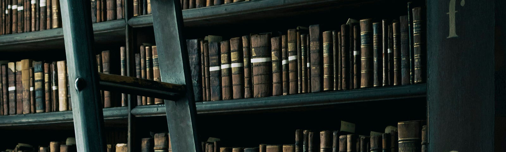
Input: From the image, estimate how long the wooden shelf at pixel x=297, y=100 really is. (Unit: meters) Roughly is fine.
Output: 1.0 meters
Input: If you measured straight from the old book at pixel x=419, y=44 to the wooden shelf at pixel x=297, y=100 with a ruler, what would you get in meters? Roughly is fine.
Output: 0.5 meters
